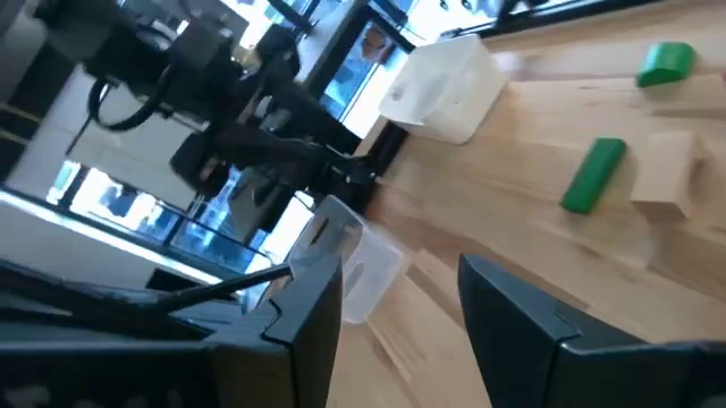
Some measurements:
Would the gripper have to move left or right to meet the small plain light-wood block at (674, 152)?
Right
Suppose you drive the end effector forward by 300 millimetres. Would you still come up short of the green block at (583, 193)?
No
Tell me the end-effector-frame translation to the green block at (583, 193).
18.6 centimetres to the right, 5.3 centimetres down, 22.5 centimetres forward
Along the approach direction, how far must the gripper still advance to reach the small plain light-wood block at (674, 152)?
17.7 centimetres
